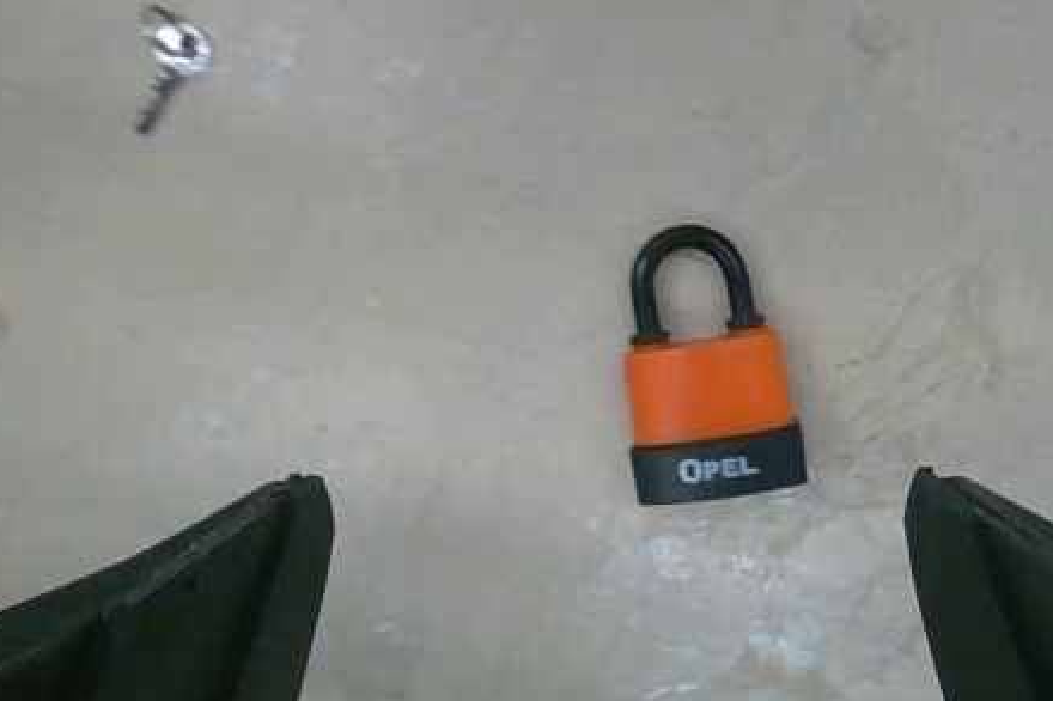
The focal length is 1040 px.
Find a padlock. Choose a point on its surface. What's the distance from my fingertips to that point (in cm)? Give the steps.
Where the fingertips would meet: at (620, 485), depth ≈ 14.8 cm
Padlock: at (716, 448), depth ≈ 27.0 cm
Ahead = object depth − fingertip depth = 27.0 − 14.8 = 12.2 cm
Right of the fingertips ≈ 2.3 cm
Down from the fingertips ≈ 1.2 cm
Straight-line distance = √(ahead² + right² + down²) = √(12.2² + 2.3² + 1.2²) = 12.5 cm
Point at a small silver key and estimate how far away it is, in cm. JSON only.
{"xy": [180, 49], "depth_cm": 29.5}
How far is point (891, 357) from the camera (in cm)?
28.8
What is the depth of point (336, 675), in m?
0.315
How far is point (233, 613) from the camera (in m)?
0.112
